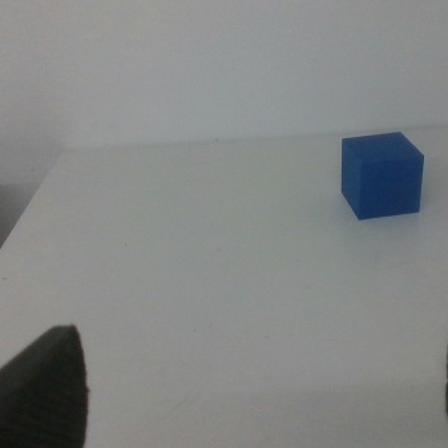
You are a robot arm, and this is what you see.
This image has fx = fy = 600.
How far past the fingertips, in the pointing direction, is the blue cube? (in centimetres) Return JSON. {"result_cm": 34.2}
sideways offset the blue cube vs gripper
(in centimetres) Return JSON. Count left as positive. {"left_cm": -9.7}
